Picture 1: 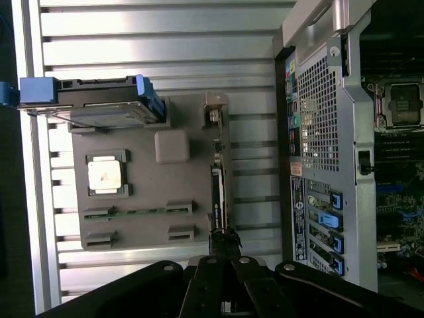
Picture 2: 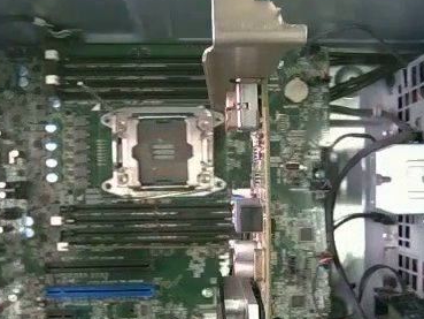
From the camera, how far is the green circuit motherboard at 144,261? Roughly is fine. 15 inches
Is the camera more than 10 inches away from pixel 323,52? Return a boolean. true
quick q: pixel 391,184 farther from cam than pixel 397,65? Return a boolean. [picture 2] false
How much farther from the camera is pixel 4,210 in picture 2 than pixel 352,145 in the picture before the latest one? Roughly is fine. 6 inches
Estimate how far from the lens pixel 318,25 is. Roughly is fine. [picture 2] 14 inches
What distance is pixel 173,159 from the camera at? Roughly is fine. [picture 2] 15 inches
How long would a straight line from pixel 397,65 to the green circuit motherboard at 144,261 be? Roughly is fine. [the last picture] 11 inches
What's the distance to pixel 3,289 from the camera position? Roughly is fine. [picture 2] 15 inches
